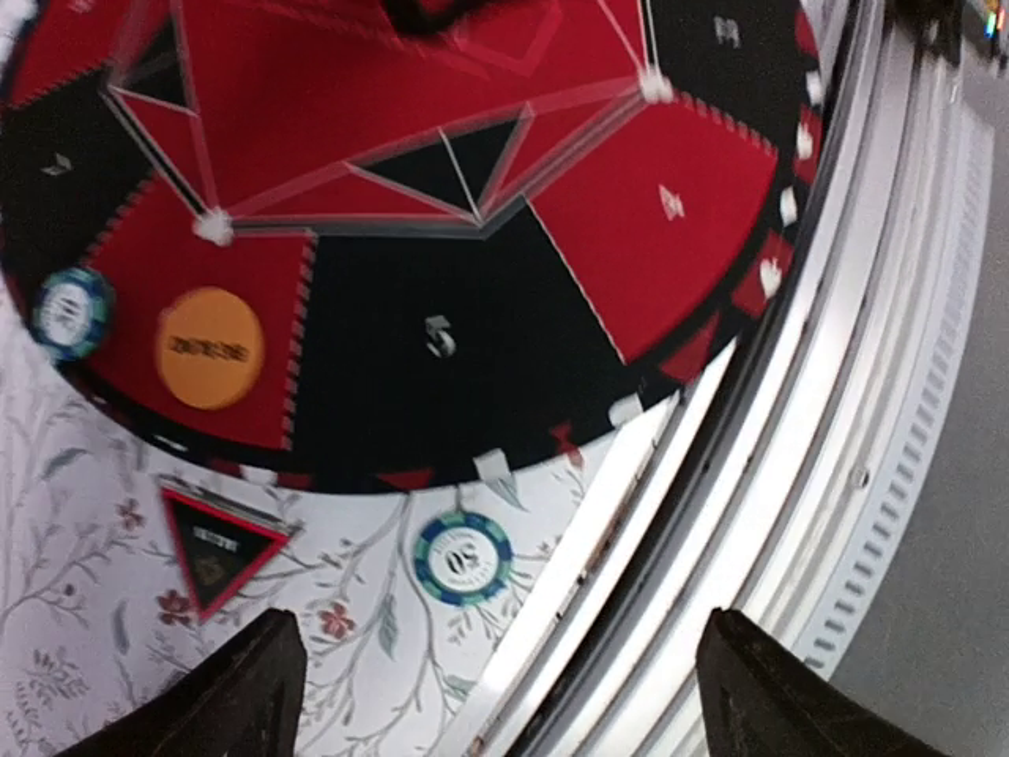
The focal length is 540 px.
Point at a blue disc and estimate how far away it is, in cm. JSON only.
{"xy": [464, 552], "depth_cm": 20.5}
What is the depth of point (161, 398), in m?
0.20
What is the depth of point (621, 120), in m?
0.22
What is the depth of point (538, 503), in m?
0.21
